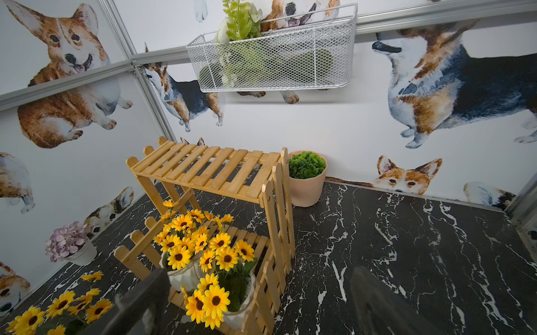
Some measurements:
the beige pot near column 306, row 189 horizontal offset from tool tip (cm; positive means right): 12.4
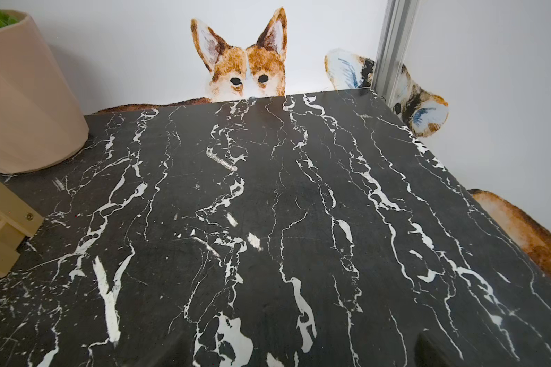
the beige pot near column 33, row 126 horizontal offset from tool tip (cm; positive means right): -28.6
